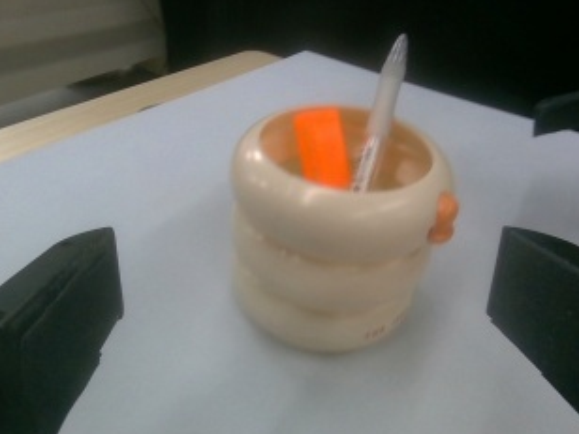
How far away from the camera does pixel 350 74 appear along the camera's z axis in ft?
1.732

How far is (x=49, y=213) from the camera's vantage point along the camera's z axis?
0.901ft

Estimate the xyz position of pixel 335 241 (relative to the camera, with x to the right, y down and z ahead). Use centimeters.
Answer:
(1.7, 0.9, 15.9)

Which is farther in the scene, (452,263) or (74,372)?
(452,263)

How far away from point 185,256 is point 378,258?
0.137 m

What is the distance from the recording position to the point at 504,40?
74.2cm

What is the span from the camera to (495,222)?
31.5 cm

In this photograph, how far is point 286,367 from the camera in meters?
0.205

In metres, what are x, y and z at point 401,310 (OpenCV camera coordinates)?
(0.057, 0.048, 0.211)

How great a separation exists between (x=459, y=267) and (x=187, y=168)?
21.8cm

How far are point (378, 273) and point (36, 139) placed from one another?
370mm

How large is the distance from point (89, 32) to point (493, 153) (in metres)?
1.483

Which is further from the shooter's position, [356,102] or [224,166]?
[356,102]

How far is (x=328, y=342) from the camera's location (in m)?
0.199

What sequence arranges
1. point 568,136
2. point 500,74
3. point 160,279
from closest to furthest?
point 160,279 → point 568,136 → point 500,74

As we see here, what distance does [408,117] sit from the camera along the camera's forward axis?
44.1 cm

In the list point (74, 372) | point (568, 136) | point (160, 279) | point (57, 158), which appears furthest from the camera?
point (568, 136)

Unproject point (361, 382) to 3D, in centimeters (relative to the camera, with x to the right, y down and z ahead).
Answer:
(3.5, 8.2, 20.3)

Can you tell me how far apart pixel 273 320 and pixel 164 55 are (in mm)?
1777

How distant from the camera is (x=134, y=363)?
19.8 centimetres

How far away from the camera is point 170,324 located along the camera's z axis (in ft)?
0.712

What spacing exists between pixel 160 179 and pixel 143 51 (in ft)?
5.093
